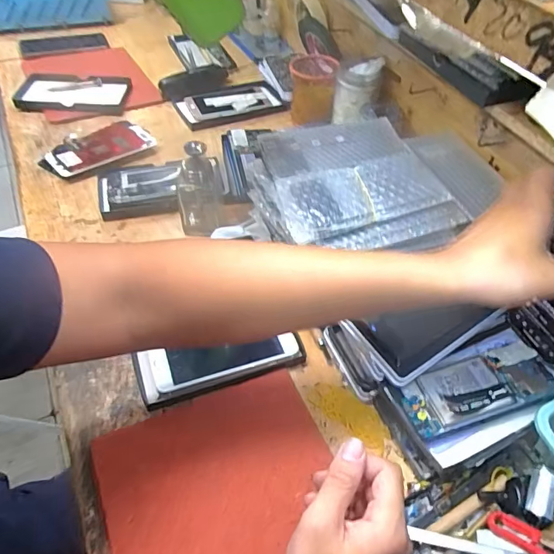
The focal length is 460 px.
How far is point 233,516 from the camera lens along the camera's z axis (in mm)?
396

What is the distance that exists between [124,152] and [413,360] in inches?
21.99

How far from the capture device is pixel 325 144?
555mm

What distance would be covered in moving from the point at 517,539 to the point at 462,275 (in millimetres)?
238

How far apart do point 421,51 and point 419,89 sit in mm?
96

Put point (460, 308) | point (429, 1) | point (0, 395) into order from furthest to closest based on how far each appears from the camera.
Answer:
point (0, 395), point (460, 308), point (429, 1)

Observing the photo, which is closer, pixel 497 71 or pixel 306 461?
pixel 306 461

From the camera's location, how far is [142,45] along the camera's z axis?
1039 mm

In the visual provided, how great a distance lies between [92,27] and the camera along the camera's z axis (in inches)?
41.17

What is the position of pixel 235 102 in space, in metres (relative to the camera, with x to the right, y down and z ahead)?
(-0.071, -0.318, 0.870)

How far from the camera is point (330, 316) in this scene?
0.364m

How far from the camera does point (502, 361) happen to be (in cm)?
44.6

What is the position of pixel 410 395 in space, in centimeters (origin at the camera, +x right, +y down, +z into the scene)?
(13.3, 11.6, 43.3)

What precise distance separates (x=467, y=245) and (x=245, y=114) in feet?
1.937

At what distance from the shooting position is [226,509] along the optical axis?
1.310ft

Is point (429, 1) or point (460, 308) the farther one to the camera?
point (460, 308)

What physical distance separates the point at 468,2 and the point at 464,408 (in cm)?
34.8

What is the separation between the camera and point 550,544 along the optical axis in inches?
14.05

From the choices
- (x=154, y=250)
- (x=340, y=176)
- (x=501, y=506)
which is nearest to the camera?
(x=154, y=250)

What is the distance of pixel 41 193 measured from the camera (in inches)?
26.89

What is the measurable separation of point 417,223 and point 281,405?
24.3 centimetres

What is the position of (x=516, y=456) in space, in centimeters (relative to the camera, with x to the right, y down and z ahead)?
(23.5, 17.6, 41.9)

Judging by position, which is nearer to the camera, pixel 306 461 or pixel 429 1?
pixel 429 1
